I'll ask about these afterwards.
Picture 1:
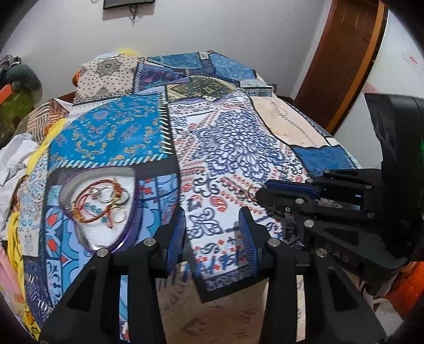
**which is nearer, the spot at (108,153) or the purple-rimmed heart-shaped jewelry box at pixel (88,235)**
the purple-rimmed heart-shaped jewelry box at pixel (88,235)

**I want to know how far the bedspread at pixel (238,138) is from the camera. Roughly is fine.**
about 20 centimetres

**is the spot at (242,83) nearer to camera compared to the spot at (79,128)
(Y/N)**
N

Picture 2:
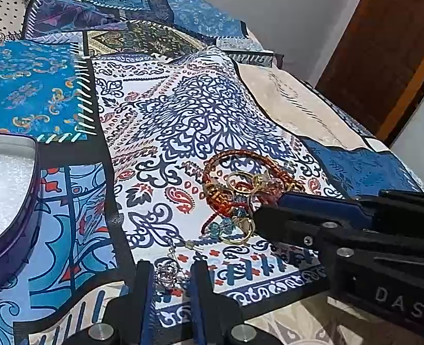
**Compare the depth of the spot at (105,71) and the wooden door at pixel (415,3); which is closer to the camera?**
the spot at (105,71)

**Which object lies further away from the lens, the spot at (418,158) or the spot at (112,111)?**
the spot at (418,158)

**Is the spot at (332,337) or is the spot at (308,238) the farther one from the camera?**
the spot at (308,238)

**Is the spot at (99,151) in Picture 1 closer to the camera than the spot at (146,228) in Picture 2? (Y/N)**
N

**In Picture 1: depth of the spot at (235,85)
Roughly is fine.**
about 55 centimetres

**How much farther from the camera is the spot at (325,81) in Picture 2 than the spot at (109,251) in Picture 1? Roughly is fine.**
207 centimetres

